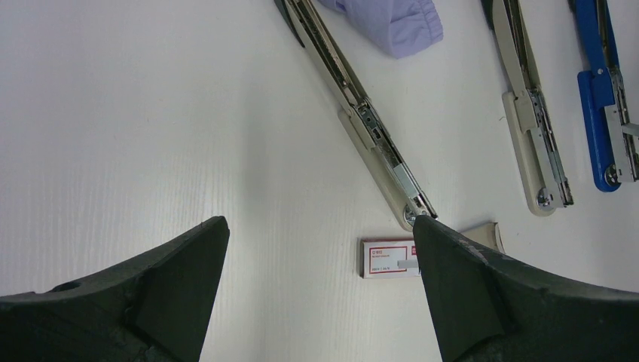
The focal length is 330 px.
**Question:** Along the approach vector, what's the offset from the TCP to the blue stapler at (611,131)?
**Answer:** 207 mm

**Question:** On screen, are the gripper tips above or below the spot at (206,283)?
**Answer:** above

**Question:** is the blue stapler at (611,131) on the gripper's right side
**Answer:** yes

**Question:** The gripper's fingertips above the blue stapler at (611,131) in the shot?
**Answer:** no

